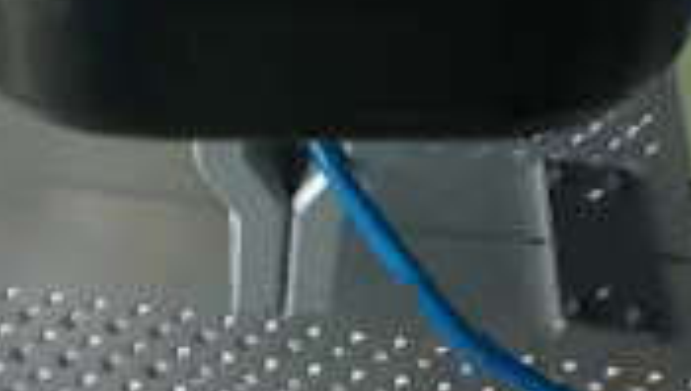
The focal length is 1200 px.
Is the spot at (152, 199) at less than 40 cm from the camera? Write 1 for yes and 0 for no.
0
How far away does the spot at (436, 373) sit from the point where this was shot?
Roughly 55.2 cm
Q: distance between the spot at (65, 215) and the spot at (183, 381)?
Roughly 10.2 cm
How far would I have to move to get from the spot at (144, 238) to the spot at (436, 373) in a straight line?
Roughly 14.9 cm
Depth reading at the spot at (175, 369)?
Roughly 52.3 cm
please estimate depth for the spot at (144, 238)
Roughly 56.1 cm
